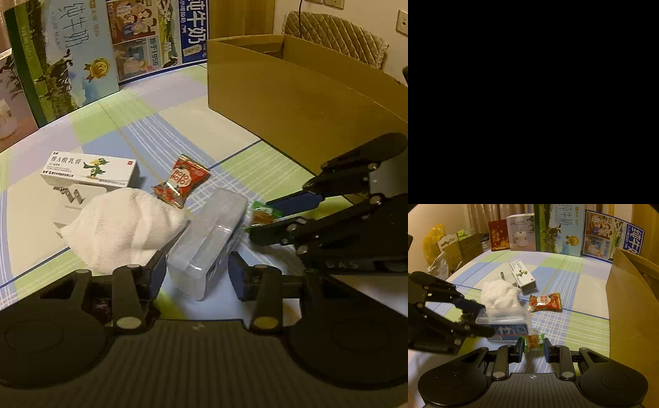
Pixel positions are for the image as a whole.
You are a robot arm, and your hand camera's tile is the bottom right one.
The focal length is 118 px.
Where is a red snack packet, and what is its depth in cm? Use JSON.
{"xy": [545, 302], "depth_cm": 23.9}
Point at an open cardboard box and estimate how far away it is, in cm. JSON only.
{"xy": [630, 306], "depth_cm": 12.1}
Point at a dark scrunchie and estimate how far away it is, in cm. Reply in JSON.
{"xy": [468, 316], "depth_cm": 19.1}
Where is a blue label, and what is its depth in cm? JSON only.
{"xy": [508, 327], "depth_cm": 14.3}
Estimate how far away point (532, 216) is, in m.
0.37
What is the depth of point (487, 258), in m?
0.48
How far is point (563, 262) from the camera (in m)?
0.40
